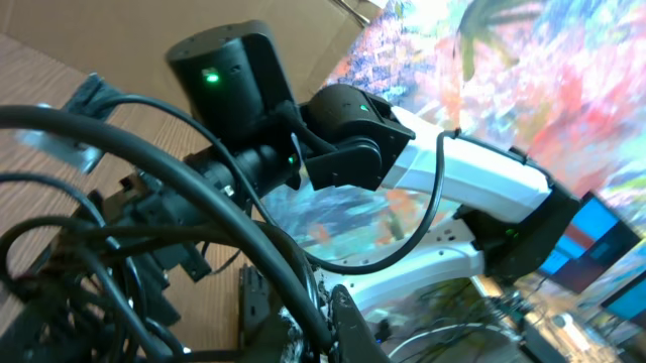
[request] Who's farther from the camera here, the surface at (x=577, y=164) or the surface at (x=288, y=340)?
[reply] the surface at (x=577, y=164)
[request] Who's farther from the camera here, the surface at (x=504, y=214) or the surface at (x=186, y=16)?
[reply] the surface at (x=186, y=16)
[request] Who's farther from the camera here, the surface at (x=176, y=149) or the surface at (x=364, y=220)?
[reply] the surface at (x=364, y=220)
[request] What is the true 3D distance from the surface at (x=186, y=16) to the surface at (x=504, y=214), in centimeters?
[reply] ~69.0 cm
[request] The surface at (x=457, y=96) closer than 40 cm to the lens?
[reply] no
